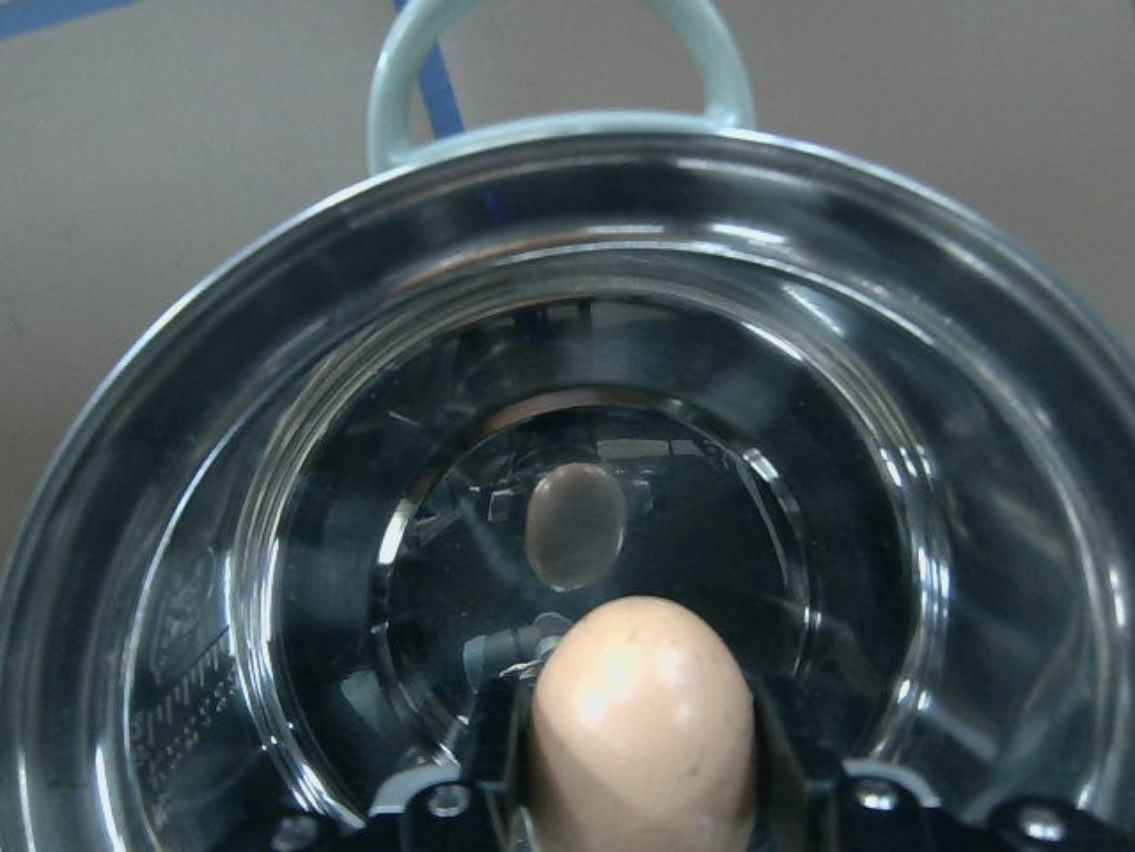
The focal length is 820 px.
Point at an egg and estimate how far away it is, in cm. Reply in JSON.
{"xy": [641, 753], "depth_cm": 13.5}
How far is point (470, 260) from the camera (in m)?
0.151
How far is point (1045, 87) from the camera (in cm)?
27.8
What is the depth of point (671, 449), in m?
0.243
